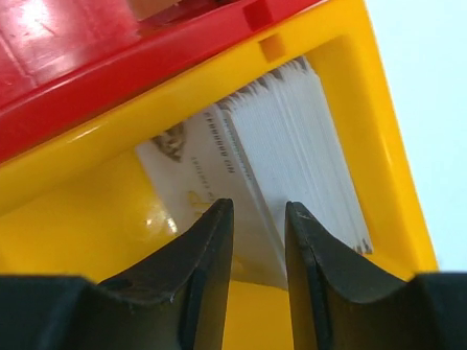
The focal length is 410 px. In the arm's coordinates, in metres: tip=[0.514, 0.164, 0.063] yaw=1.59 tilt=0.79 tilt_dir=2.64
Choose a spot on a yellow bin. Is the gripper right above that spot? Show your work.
Yellow bin: pixel (72, 207)
Spot straight below the gripper: (250, 206)
Error right in the image: about -0.061 m
Error up in the image: about -0.006 m
Image right, in the arm's axes = (cos(yaw), sin(yaw)) = (cos(1.59), sin(1.59)) = (-0.019, 1.000)
Image up, in the arm's axes = (-sin(yaw), cos(yaw)) = (-1.000, -0.019)
Move = error right * image right + error up * image up = -0.061 * (-0.019, 1.000) + (-0.006) * (-1.000, -0.019) = (0.007, -0.061) m
Target = tip + move = (0.514, 0.164) + (0.007, -0.061) = (0.521, 0.103) m
Length of the move = sqrt(0.007^2 + (-0.061)^2) = 0.061 m
Lined up (within 0.02 m)? 0.061 >= 0.02, so no
